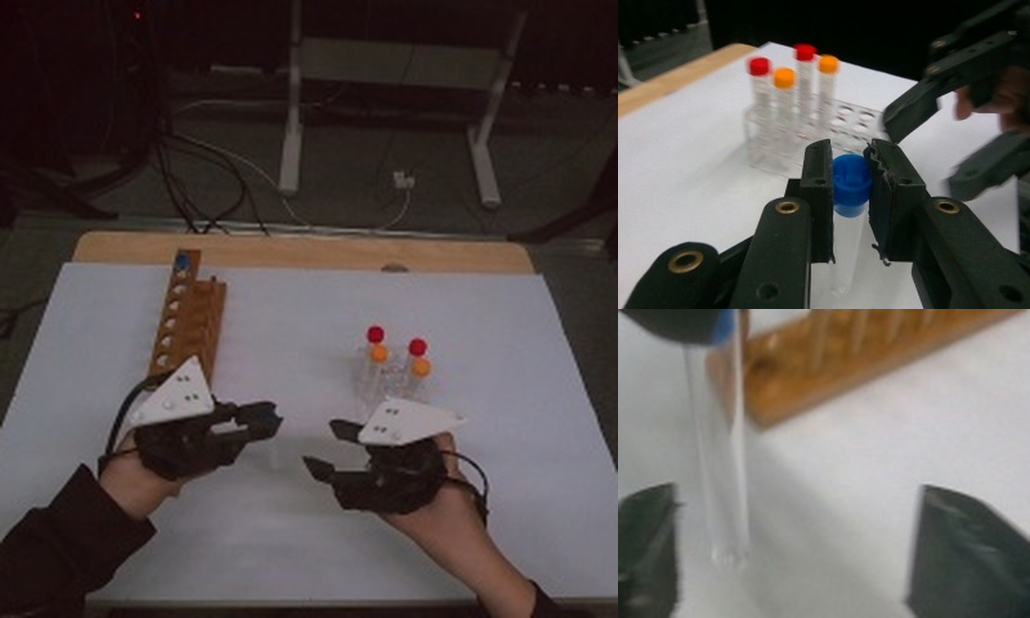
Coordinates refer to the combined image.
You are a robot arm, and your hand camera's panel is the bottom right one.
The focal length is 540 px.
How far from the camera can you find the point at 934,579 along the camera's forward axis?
3.71 inches

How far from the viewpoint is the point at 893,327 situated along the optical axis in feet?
1.142

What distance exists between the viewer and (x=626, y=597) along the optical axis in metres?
0.068

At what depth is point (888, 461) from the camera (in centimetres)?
31.0

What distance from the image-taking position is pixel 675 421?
31.8 centimetres

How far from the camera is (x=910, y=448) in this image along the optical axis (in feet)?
1.046

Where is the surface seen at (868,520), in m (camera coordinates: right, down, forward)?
(0.022, 0.029, 0.280)

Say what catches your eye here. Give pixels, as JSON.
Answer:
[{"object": "tube", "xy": [722, 450]}]

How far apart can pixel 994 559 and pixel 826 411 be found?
26.0 centimetres

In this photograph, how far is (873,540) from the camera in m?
0.272

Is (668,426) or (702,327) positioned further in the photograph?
(668,426)

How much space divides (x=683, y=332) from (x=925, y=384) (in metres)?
0.260

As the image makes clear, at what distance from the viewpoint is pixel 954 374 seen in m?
0.370

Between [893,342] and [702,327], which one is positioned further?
[893,342]

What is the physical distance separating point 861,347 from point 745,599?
0.577ft

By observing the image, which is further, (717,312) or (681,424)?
(681,424)

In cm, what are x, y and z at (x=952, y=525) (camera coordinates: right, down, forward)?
(2.0, 1.0, 9.0)
